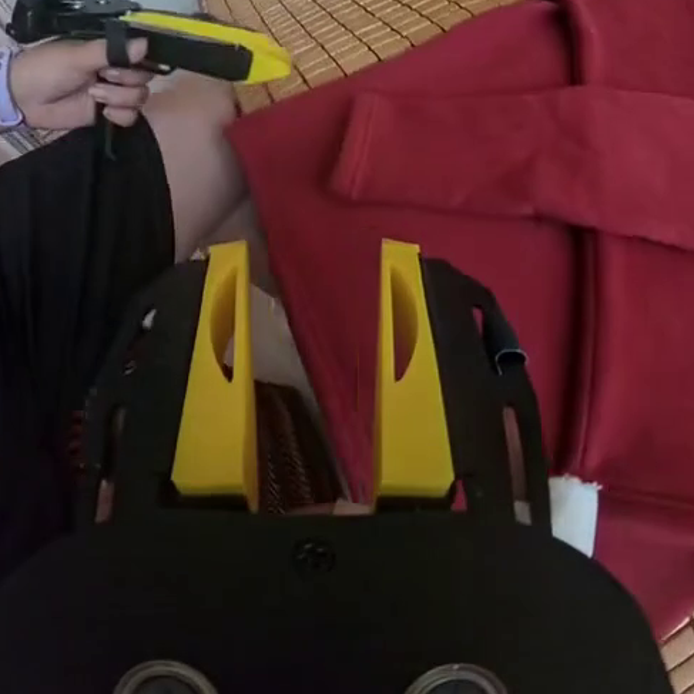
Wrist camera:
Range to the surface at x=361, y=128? Maybe 10 in.
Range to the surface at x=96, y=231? Maybe 11 in.
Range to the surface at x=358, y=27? Maybe 14 in.
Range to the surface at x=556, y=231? Maybe 9 in.
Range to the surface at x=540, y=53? Maybe 10 in.
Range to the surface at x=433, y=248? Maybe 10 in.
